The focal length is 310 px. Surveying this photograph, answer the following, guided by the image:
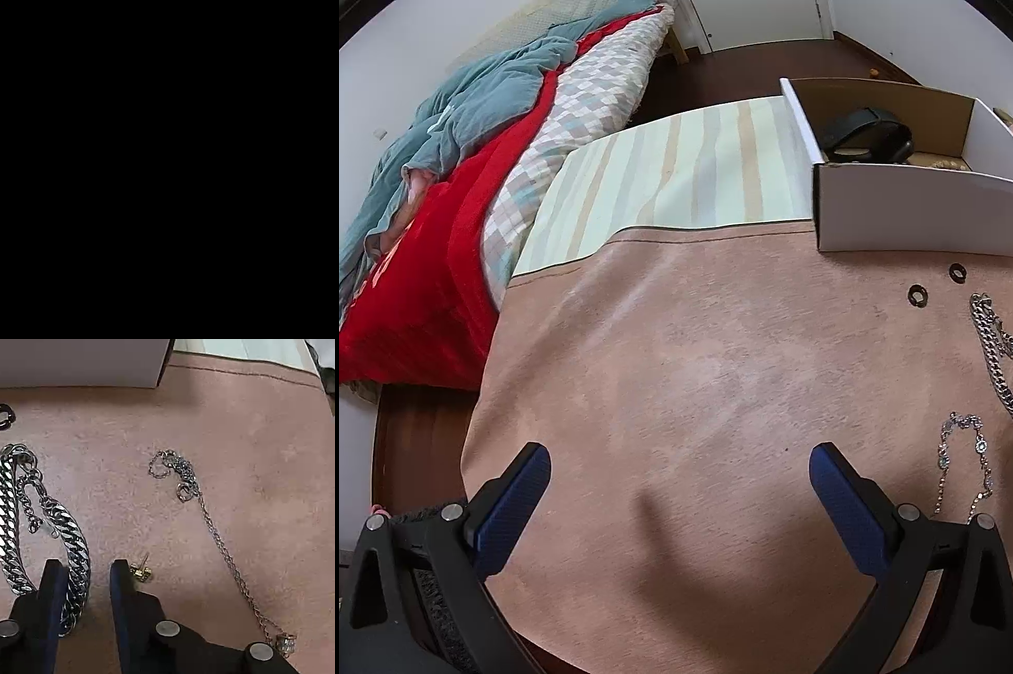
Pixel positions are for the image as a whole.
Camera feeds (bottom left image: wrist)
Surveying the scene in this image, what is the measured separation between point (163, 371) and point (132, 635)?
11.6 centimetres

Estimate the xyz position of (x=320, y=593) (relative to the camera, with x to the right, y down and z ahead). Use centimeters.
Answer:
(8.8, 4.7, 15.3)

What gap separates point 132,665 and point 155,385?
0.13m

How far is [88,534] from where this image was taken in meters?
0.13

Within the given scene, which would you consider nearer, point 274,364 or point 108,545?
point 108,545

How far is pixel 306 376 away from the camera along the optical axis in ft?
0.60

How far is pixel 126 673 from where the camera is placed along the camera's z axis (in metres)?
0.07

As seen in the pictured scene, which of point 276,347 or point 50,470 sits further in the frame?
point 276,347

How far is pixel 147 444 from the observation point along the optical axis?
146 mm

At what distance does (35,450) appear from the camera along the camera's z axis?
0.13m

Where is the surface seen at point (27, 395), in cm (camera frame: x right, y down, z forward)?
(-6.9, -5.7, 13.8)

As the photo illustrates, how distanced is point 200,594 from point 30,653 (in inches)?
3.35

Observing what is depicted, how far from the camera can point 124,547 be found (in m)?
0.13

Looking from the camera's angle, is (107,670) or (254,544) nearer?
(107,670)

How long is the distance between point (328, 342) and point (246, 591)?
0.66 metres

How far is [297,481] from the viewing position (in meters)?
0.16

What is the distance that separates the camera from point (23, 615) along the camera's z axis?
0.263 ft
